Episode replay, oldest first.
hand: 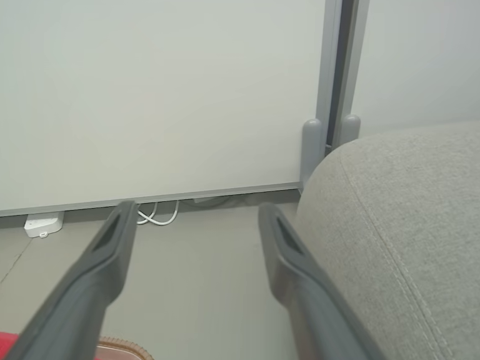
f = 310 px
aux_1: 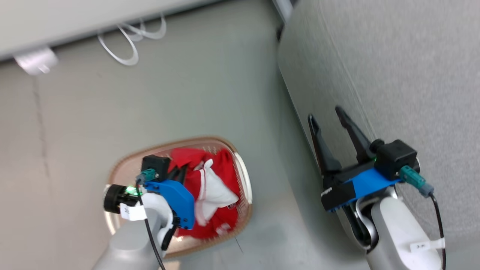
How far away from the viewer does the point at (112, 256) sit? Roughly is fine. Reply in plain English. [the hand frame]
It's roughly 75 millimeters from the lens.
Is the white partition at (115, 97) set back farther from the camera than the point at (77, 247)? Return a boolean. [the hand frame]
False
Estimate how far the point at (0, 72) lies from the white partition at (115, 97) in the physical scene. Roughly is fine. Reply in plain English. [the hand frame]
Roughly 232 millimeters in a straight line.
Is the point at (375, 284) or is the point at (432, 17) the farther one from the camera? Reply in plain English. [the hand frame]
My answer is the point at (432, 17).
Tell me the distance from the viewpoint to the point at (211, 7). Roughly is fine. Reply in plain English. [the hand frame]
The camera is 543 millimeters from the point at (211, 7).
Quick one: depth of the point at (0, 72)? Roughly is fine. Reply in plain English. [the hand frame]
I'd say 556 millimeters.
